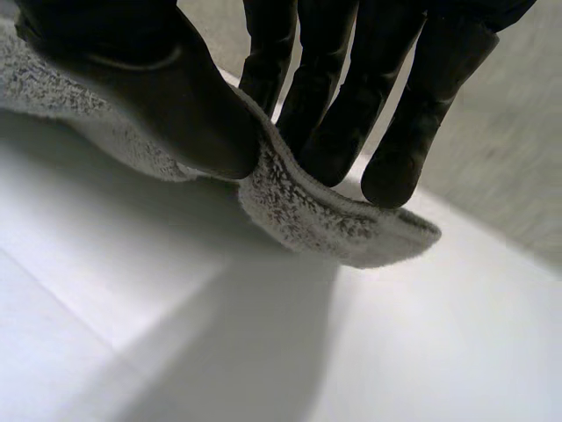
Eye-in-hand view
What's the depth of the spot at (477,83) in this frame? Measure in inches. Roughly 20.5 inches
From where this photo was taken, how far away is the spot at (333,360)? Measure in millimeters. Roughly 278 millimeters
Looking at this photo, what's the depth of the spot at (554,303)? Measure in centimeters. Roughly 46.3 centimeters
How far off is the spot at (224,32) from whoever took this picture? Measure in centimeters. Roughly 67.7 centimeters
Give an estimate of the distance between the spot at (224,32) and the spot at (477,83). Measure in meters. Roughly 0.463 meters
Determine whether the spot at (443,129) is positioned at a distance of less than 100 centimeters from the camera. Yes
